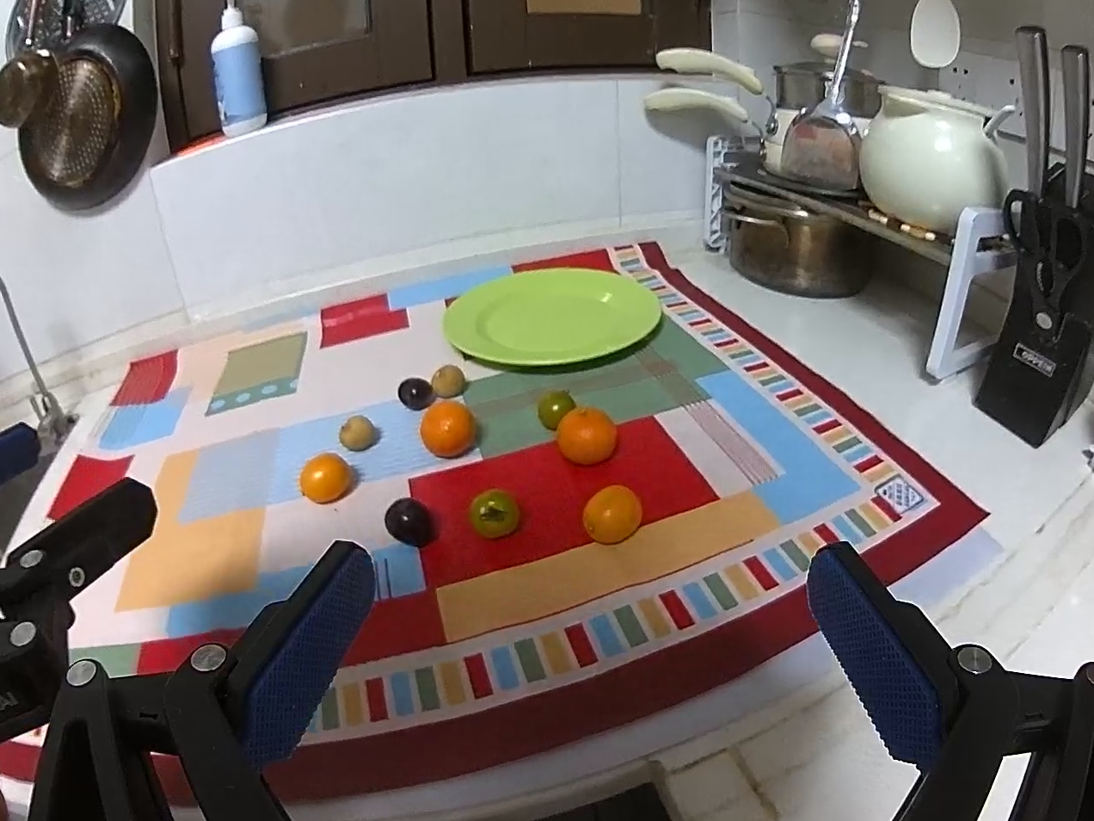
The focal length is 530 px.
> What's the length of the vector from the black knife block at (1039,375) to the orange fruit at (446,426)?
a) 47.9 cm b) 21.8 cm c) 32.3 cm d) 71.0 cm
a
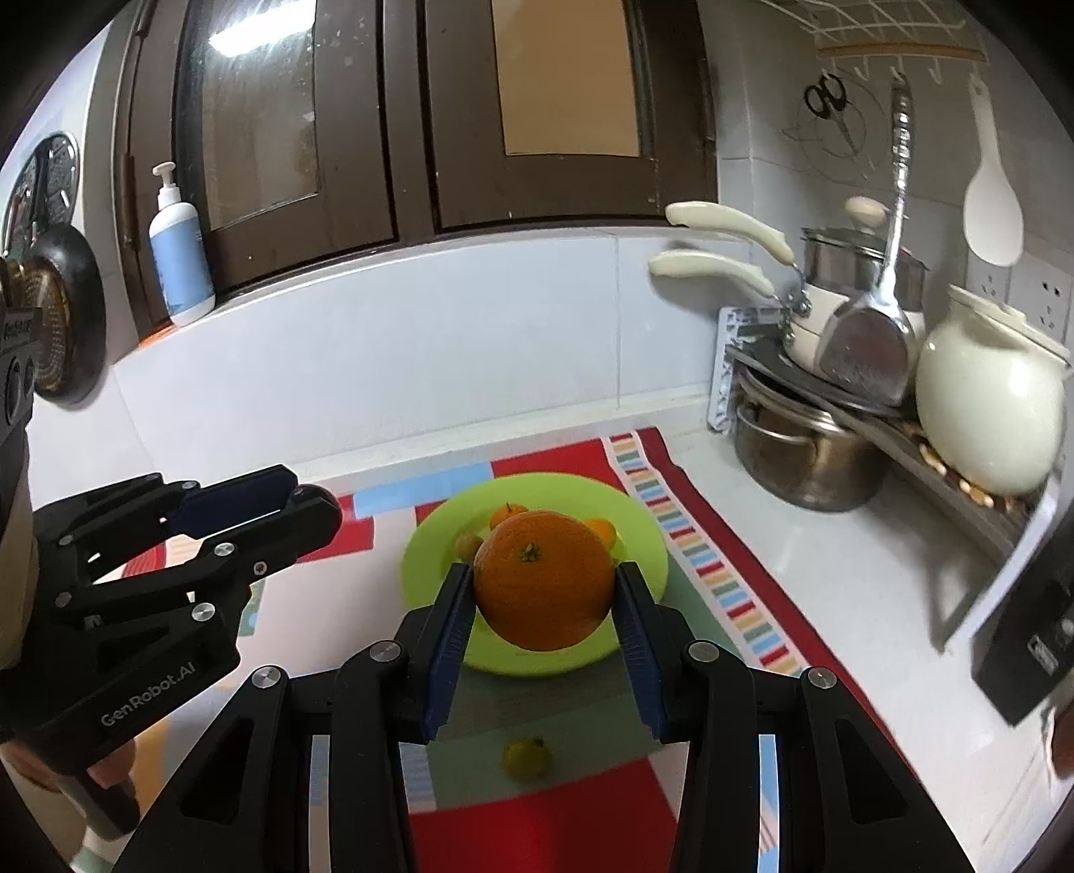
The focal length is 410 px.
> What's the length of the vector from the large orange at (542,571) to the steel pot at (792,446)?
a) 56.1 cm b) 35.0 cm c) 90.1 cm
b
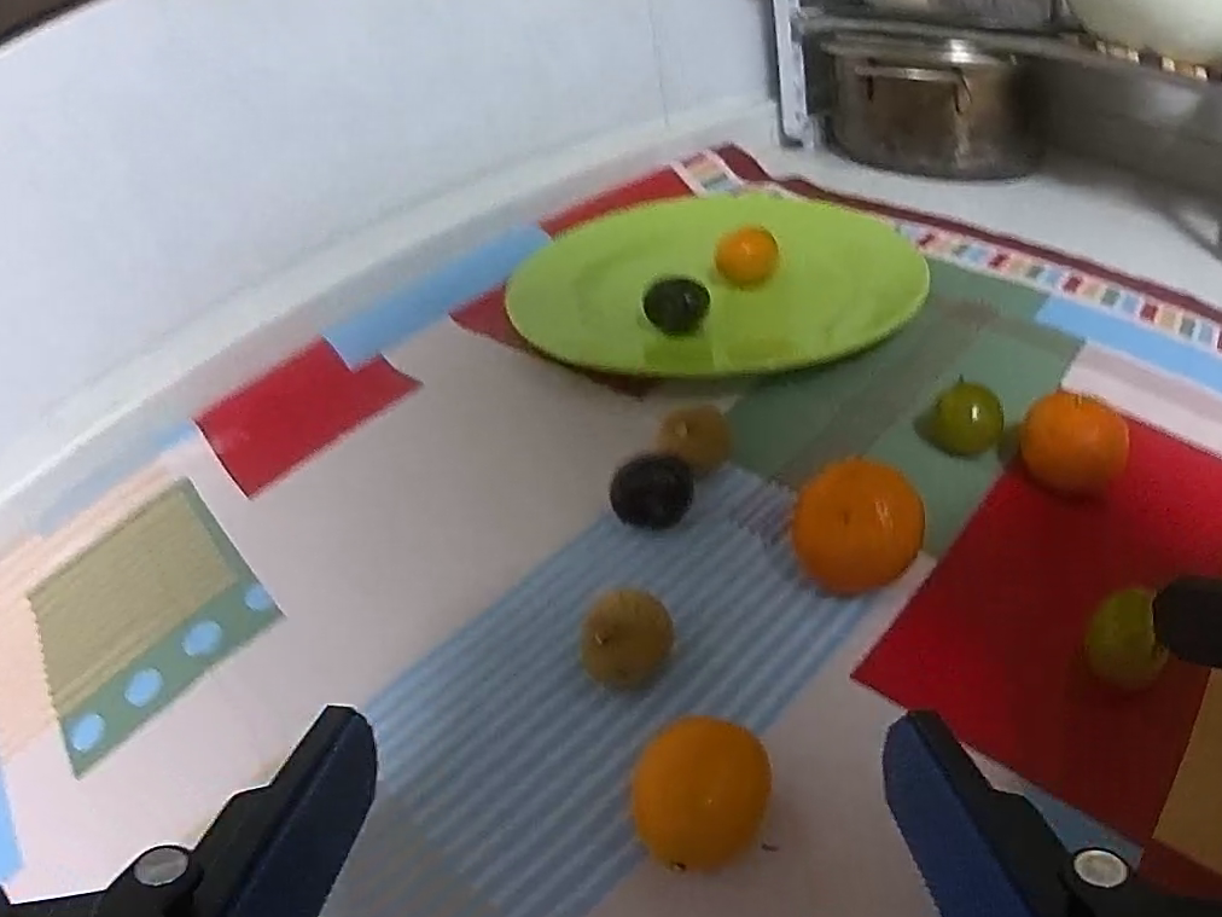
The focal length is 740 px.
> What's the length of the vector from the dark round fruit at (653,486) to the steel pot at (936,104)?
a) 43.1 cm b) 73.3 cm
a
